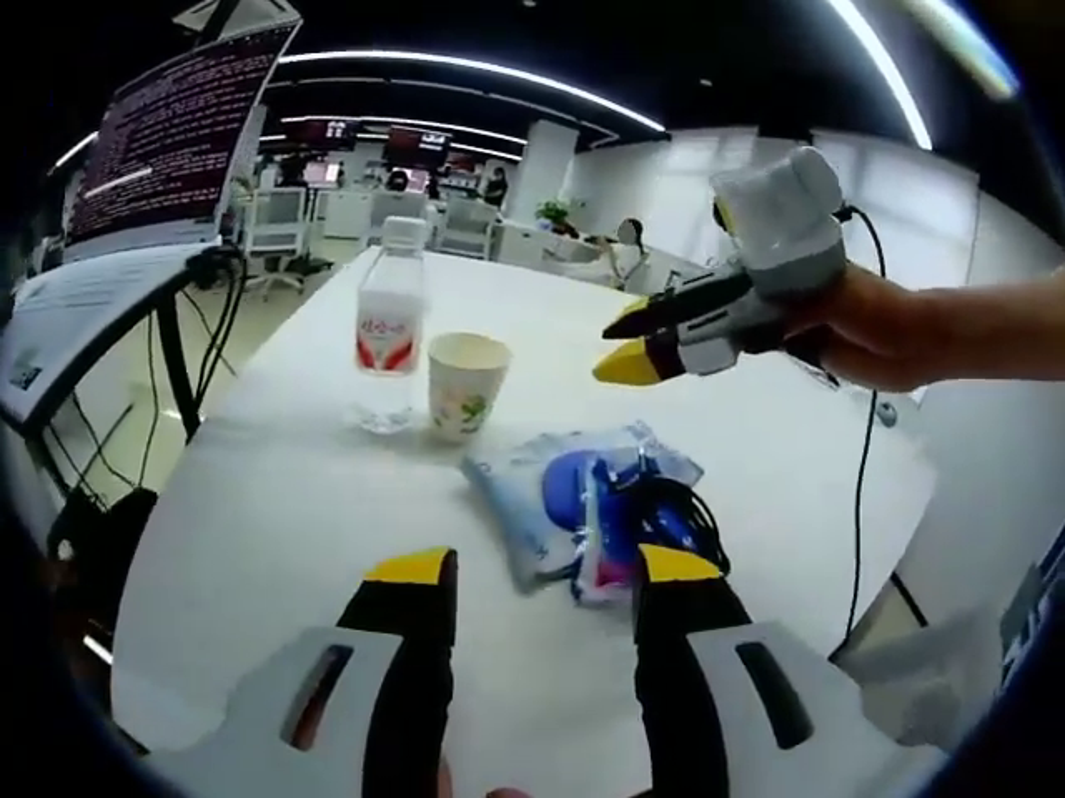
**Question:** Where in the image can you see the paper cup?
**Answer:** (466, 383)

